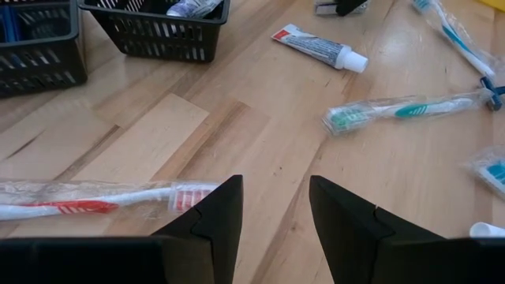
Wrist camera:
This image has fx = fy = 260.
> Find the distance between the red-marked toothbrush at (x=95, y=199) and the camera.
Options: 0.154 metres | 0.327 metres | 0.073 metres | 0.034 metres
0.154 metres
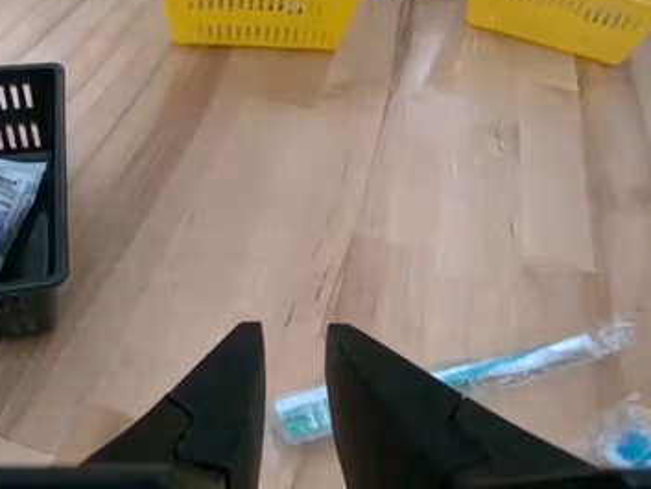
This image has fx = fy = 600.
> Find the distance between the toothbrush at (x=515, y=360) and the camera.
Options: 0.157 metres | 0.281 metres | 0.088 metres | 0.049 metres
0.281 metres
